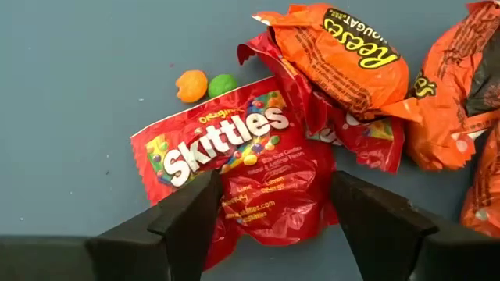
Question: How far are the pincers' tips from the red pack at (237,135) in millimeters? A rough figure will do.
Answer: 29

